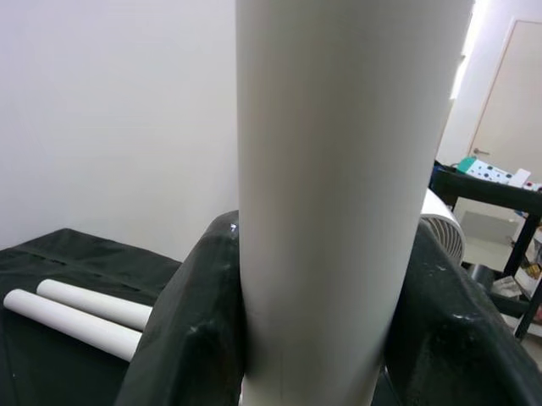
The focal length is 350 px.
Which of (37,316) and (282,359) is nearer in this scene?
(282,359)

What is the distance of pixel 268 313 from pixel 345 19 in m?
0.048

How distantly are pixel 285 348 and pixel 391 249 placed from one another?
0.026 meters

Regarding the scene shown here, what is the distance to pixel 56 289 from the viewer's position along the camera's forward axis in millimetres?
459

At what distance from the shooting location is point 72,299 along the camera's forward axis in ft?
1.440

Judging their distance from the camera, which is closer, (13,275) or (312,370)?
(312,370)

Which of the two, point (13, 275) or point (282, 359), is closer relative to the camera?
point (282, 359)

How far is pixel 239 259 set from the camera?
0.217ft

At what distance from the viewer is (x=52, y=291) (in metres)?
0.456

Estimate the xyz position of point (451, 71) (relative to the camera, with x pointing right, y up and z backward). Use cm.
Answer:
(2.9, 2.3, -5.6)

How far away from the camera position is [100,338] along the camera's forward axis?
1.218ft

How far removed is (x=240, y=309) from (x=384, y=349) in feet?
0.098

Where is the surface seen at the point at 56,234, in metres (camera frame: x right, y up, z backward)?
(-0.401, -0.046, -0.617)

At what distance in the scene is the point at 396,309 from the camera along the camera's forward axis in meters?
0.064

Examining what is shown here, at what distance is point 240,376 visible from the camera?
0.068 meters

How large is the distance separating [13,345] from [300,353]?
1.491 ft

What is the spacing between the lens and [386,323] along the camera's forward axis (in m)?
0.063

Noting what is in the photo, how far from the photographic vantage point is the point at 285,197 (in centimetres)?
5.2

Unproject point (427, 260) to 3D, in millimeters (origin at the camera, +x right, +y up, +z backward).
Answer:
(28, -10, -63)

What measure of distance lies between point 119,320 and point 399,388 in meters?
0.426

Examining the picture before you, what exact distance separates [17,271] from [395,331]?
621mm
